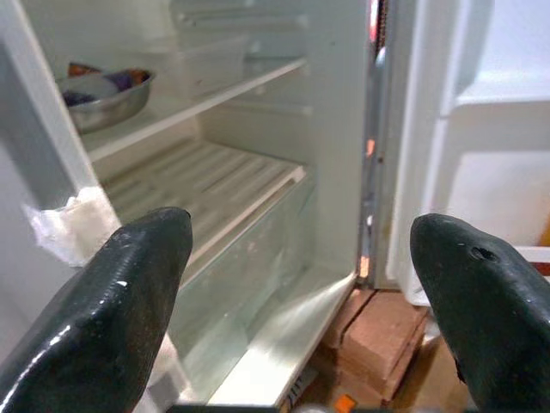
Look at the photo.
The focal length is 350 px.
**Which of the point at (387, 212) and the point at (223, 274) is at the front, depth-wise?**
the point at (223, 274)

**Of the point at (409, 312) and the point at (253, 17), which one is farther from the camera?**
the point at (409, 312)

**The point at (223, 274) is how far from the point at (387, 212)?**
~28.3 cm

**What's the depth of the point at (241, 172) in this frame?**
~57.4 cm

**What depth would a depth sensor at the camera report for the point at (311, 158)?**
~59.6 cm

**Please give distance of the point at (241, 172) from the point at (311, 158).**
~12.3 cm

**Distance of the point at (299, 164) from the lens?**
~59.6 cm

